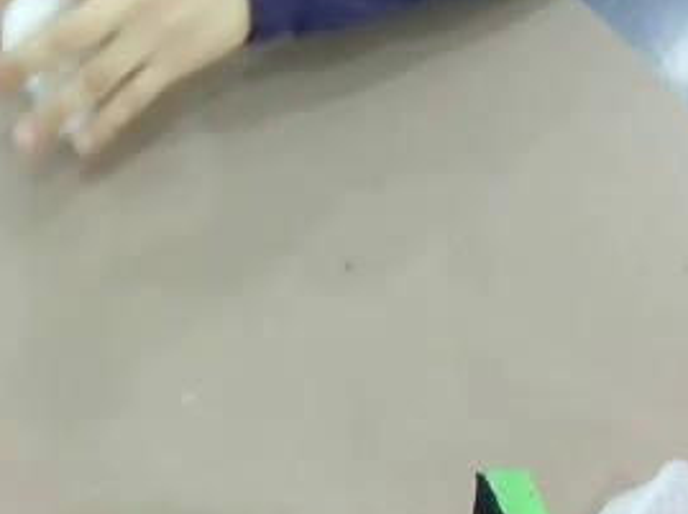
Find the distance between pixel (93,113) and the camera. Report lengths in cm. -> About 44.8 cm.
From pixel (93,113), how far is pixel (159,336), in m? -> Straight line: 0.120 m.
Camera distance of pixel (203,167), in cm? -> Around 51.1 cm.
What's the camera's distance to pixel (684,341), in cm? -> I'd estimate 53.3 cm.
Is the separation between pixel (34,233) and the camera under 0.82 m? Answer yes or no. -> Yes.
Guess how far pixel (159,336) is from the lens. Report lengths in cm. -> 47.6 cm, roughly.
